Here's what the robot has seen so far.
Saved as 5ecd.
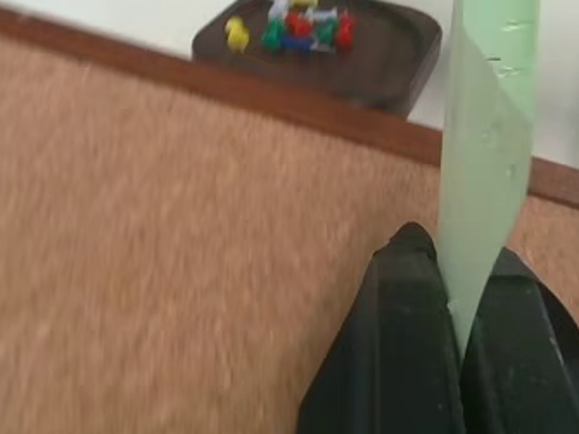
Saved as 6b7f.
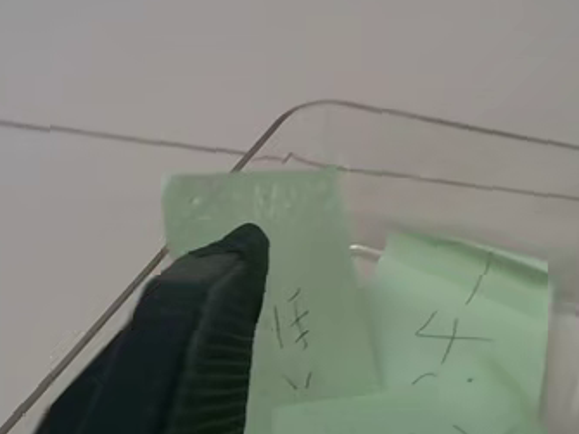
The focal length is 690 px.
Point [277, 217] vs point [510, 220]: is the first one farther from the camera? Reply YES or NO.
NO

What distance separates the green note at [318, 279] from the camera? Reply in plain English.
I'd estimate 0.17 m.

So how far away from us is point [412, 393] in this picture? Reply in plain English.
It's roughly 0.17 m from the lens.

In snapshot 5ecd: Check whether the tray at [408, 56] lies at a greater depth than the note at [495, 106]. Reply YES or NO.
YES

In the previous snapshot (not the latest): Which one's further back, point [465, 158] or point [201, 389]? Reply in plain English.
Point [201, 389], it's more distant.

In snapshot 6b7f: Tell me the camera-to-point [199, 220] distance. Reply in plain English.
The depth is 0.16 m.

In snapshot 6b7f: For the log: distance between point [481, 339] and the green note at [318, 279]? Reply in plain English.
Looks like 0.05 m.

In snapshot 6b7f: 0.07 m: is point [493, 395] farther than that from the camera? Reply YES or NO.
YES

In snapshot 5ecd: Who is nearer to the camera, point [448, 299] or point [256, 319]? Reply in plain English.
Going with point [448, 299].

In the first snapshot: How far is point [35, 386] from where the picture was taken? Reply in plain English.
Its depth is about 0.15 m.

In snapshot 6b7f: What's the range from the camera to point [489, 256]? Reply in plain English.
It's about 0.20 m away.

